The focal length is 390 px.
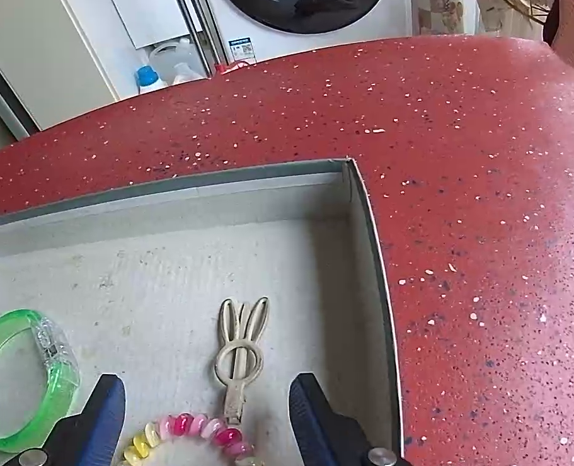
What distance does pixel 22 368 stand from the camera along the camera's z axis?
0.153 metres

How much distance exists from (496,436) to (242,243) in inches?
5.66

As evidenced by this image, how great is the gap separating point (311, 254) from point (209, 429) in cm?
8.8

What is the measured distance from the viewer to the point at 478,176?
20.0 cm

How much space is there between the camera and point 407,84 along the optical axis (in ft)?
0.858

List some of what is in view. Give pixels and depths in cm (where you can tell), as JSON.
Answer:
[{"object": "green bangle", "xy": [55, 379]}, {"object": "hair clip", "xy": [239, 353], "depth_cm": 14.8}, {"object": "red table", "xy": [530, 233], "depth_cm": 17.3}]

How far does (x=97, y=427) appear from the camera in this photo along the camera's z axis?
0.261 feet

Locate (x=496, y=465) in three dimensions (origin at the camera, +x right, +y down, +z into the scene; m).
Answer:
(0.086, 0.081, 0.112)

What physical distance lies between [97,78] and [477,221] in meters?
0.918

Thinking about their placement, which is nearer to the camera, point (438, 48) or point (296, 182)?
point (296, 182)

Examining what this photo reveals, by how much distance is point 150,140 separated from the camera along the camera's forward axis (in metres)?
0.261

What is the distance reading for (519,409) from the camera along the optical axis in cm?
12.4

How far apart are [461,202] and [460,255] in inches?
1.34

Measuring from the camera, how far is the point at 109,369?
15.0cm

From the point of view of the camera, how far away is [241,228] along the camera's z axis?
19.2cm

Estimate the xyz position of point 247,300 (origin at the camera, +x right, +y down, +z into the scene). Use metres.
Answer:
(-0.017, 0.029, 0.166)

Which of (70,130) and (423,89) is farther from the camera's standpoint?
(70,130)

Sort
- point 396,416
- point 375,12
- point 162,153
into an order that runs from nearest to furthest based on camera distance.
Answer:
point 396,416, point 162,153, point 375,12
